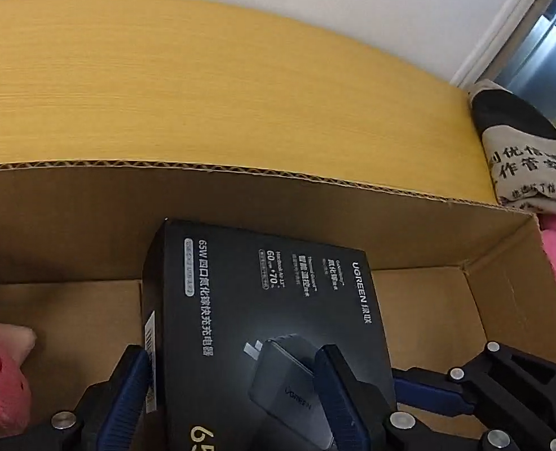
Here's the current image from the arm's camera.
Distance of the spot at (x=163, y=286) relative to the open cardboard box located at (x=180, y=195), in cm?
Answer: I get 3.3 cm.
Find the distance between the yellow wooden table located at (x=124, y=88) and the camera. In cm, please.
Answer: The camera is 26.3 cm from the yellow wooden table located at (x=124, y=88).
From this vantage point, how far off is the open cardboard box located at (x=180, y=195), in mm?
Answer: About 120 mm.
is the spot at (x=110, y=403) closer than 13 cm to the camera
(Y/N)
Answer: Y
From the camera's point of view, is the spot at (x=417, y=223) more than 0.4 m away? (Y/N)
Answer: N
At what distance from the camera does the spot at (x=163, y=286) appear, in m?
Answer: Close to 0.112 m.
